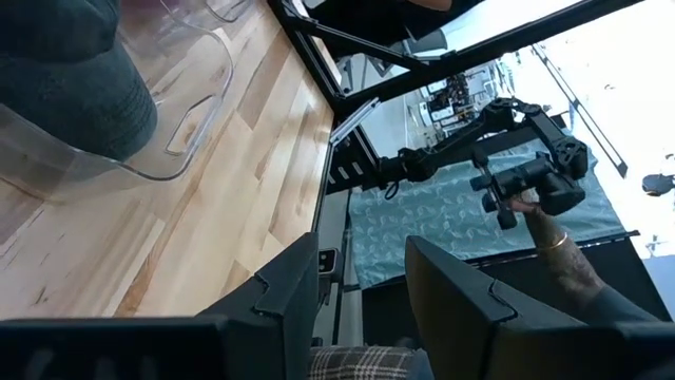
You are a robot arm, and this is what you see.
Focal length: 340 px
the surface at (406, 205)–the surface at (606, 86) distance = 2.91 m
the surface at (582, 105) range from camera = 3.93 m
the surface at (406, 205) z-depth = 2.97 m
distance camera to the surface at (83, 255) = 0.26 m
